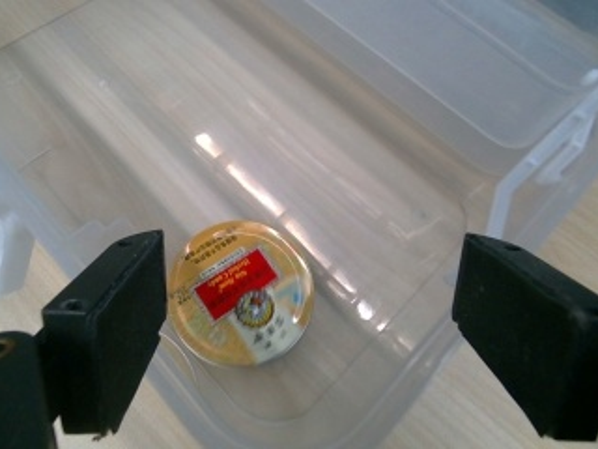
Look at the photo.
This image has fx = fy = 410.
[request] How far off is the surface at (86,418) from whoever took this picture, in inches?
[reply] ~2.5 inches
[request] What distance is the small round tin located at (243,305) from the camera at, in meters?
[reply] ~0.192 meters
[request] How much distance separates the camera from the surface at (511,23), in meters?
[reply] ~0.319 meters
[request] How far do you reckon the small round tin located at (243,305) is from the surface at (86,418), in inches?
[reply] ~5.1 inches
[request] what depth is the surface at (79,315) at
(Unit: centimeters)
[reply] ~6.0 centimeters
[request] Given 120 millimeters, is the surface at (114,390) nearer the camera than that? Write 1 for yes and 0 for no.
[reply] 1
